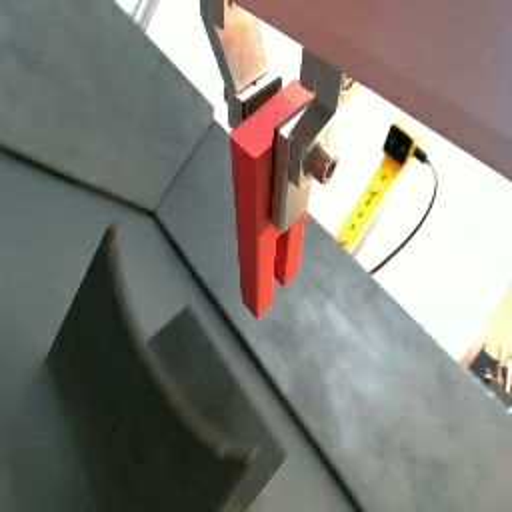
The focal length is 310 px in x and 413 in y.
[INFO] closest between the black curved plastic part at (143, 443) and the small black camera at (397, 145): the black curved plastic part
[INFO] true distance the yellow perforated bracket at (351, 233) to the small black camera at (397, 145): 12.4 centimeters
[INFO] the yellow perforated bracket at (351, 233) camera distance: 52.9 centimeters
